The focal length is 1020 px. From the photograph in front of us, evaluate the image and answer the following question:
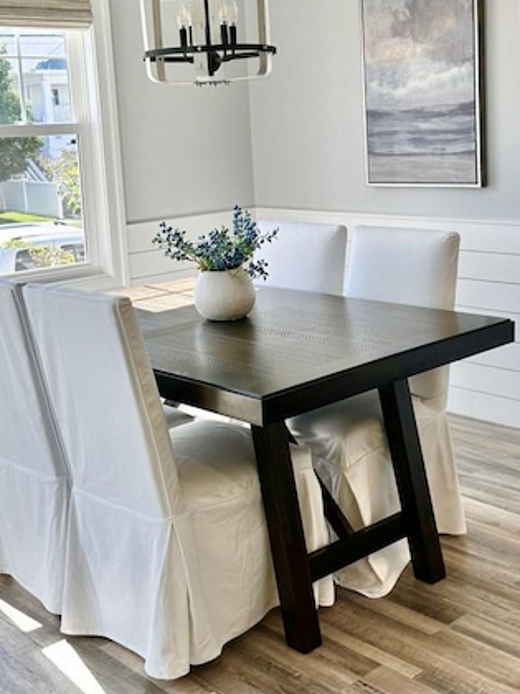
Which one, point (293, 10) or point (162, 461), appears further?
point (293, 10)

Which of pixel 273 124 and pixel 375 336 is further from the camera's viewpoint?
pixel 273 124

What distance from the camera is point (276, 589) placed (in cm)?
280

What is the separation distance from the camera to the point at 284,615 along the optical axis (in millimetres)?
2717

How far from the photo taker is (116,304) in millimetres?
2354

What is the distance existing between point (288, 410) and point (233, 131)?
10.1 feet

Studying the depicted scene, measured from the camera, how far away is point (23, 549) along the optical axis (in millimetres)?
3054

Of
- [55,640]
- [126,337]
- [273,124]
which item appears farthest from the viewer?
[273,124]

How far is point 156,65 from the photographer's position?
115 inches

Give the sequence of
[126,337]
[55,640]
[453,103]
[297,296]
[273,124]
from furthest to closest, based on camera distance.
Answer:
[273,124] > [453,103] > [297,296] > [55,640] > [126,337]

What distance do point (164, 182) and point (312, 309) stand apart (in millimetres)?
1908

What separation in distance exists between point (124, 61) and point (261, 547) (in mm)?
2777

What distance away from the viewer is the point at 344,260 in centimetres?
368

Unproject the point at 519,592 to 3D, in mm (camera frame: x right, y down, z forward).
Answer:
(733, 688, 2938)

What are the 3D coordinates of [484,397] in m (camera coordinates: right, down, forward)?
(0.97, 0.21, 4.44)

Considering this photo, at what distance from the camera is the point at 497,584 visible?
9.81ft

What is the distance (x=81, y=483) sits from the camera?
9.08 ft

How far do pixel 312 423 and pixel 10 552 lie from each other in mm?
986

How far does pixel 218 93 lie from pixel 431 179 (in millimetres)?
1340

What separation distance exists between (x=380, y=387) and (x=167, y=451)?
0.64 meters

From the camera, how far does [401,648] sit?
2683mm

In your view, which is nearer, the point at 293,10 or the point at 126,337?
the point at 126,337

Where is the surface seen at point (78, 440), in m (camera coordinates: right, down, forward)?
(-0.47, 0.24, 2.70)
